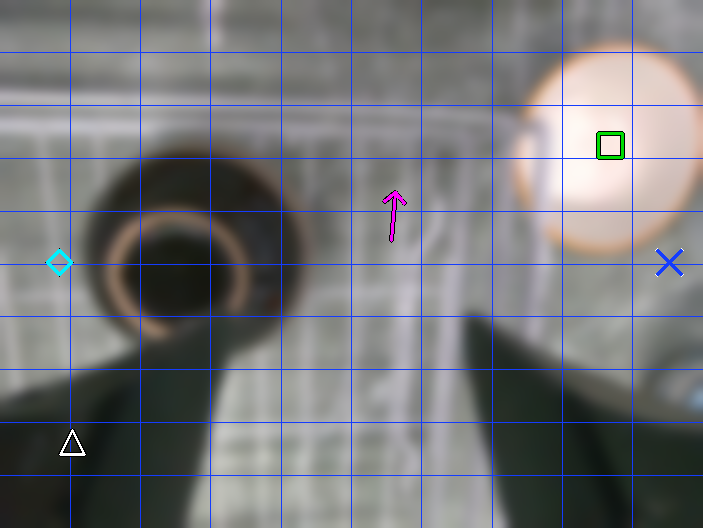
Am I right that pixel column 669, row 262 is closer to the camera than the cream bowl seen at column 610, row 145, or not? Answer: no
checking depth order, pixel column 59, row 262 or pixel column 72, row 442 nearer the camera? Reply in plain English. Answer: Between pixel column 59, row 262 and pixel column 72, row 442, the one more in the foreground is pixel column 72, row 442.
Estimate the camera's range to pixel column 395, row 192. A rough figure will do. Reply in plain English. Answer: The camera depth at pixel column 395, row 192 is 0.28 meters.
